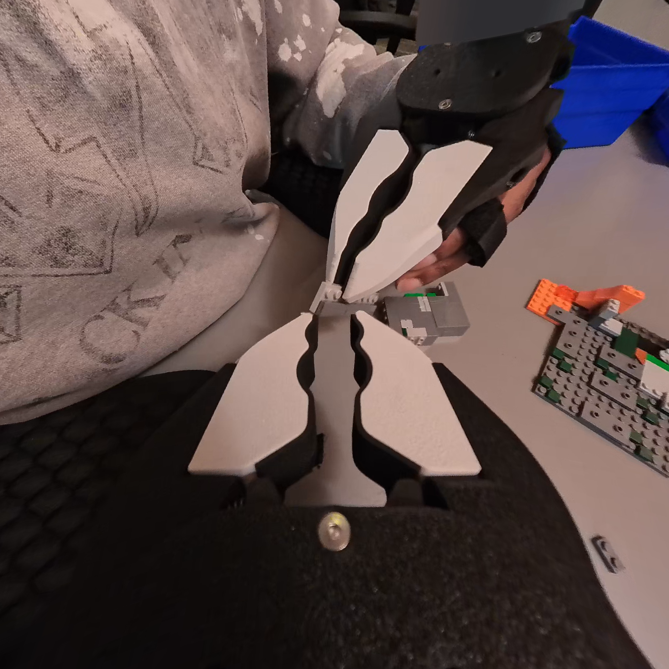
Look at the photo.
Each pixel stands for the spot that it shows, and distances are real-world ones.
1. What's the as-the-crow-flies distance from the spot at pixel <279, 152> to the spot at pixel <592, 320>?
37.9 centimetres
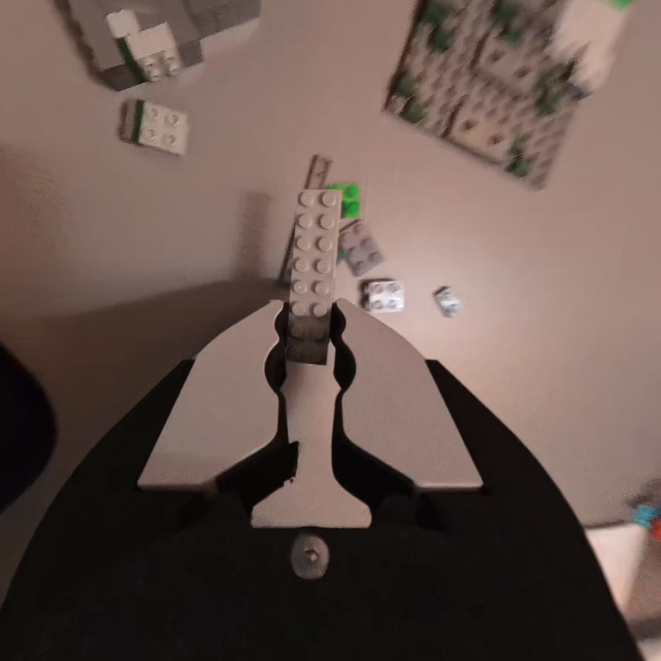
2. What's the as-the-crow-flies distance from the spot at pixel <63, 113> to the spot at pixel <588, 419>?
33.0 centimetres
